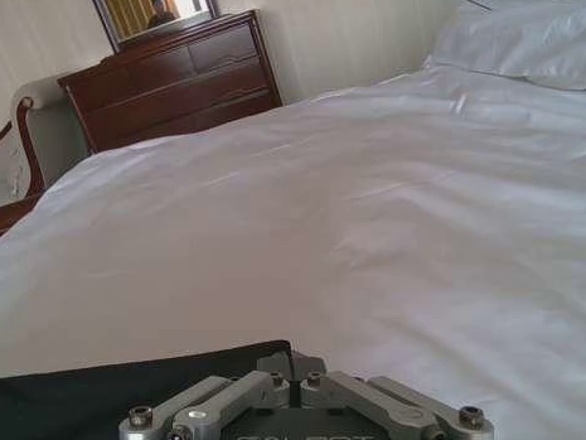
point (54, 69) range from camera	2.992 metres.
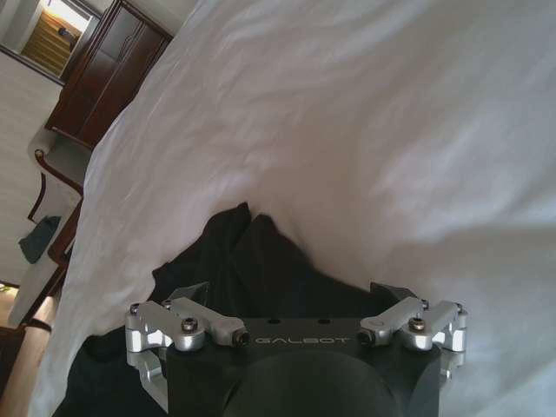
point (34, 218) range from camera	3.248 metres.
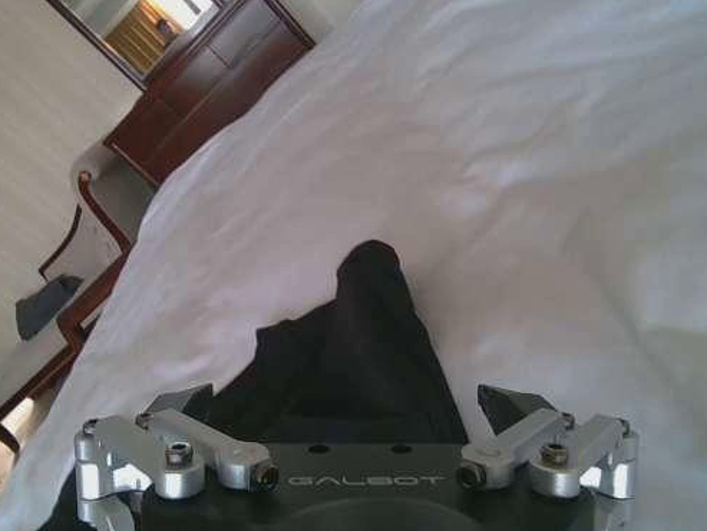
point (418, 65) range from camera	0.613 metres.
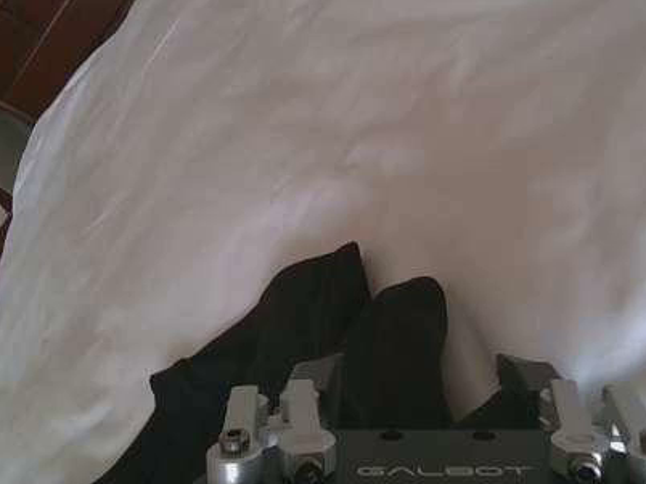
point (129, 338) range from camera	0.507 metres.
